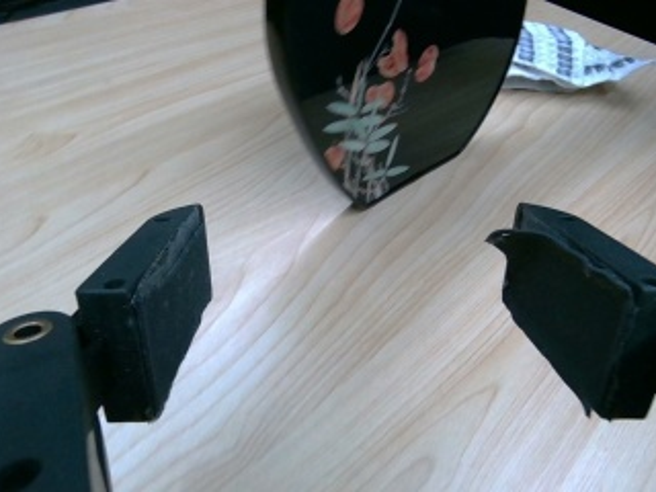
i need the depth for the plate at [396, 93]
235 mm
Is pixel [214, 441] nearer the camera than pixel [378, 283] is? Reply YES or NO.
YES
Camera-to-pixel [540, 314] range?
92 mm
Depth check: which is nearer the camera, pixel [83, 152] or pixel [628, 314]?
Pixel [628, 314]
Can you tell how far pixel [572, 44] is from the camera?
393 mm
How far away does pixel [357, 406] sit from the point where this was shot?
194 mm
